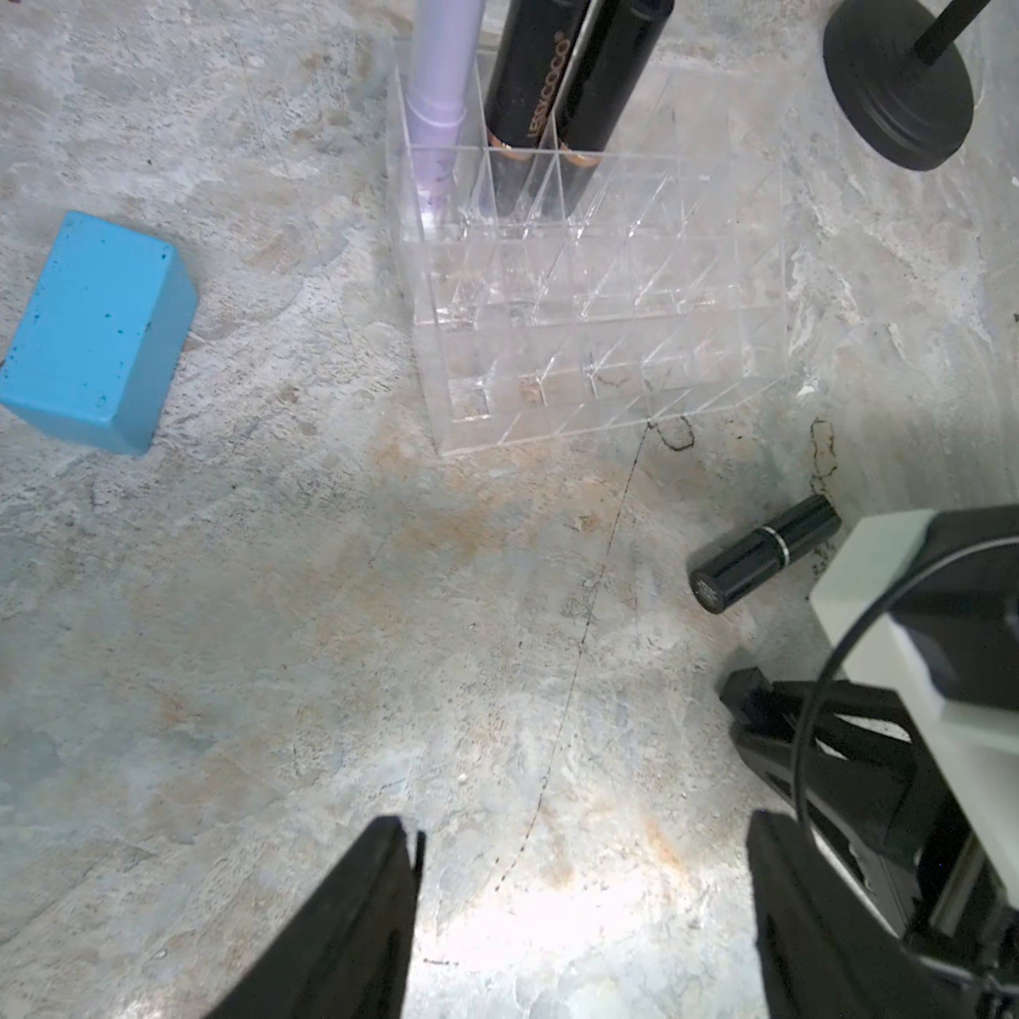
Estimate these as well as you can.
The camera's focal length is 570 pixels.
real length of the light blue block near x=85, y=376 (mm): 60
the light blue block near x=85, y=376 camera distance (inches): 6
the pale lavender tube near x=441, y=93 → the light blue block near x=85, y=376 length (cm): 12
